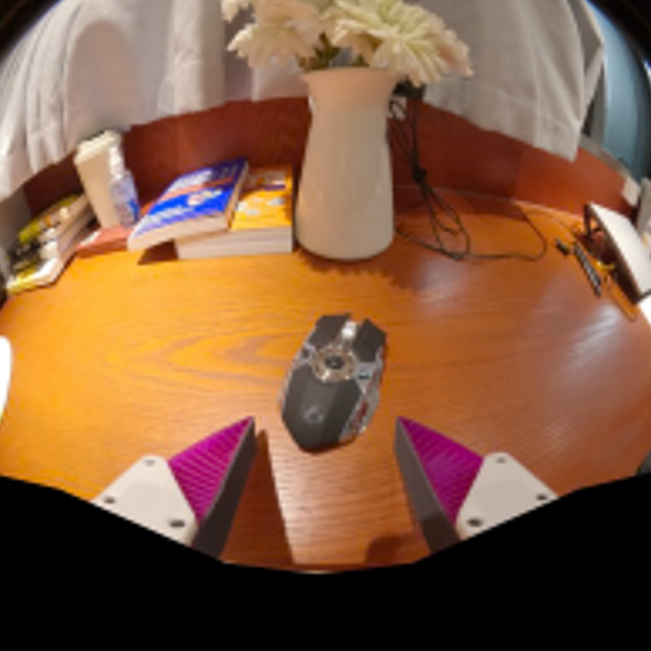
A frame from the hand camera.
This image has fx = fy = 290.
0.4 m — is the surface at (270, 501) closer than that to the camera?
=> yes
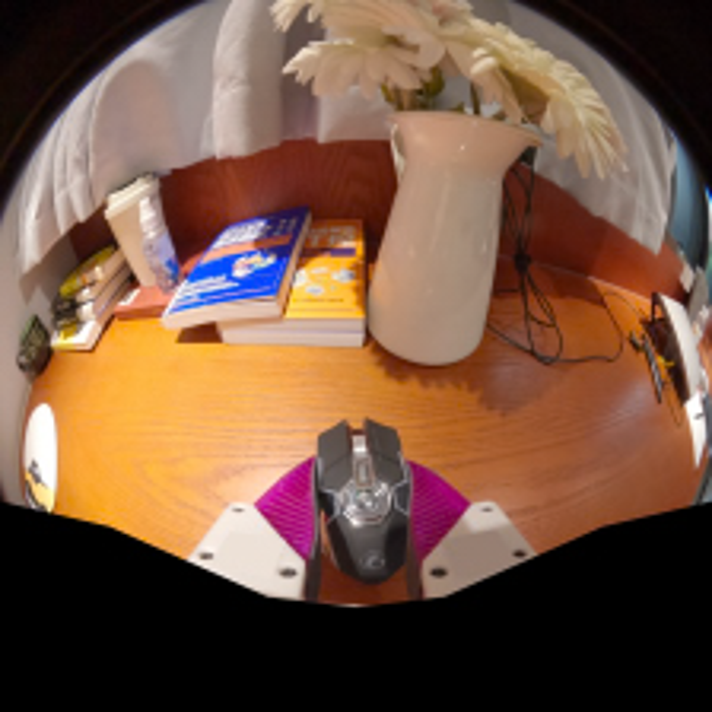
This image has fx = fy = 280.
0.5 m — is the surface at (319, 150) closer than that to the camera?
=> yes
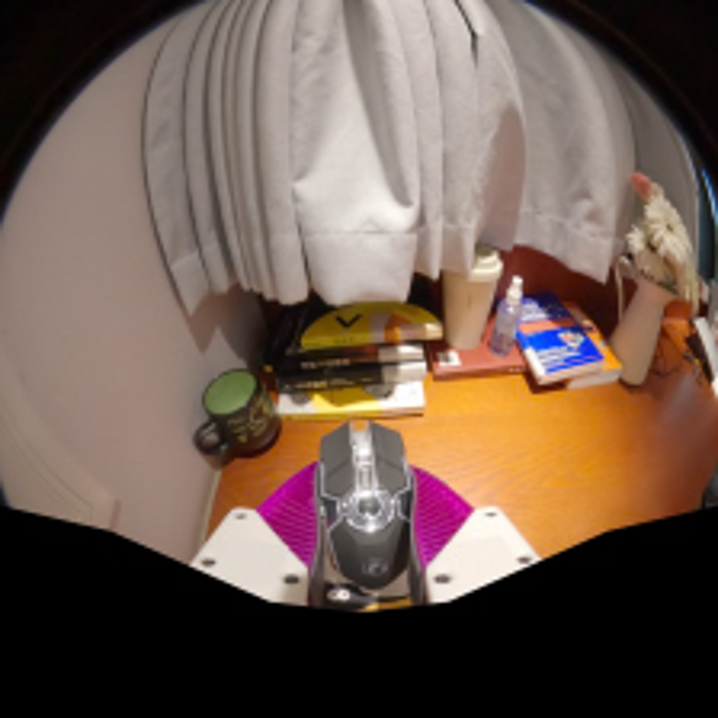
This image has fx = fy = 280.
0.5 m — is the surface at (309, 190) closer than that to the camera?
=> yes
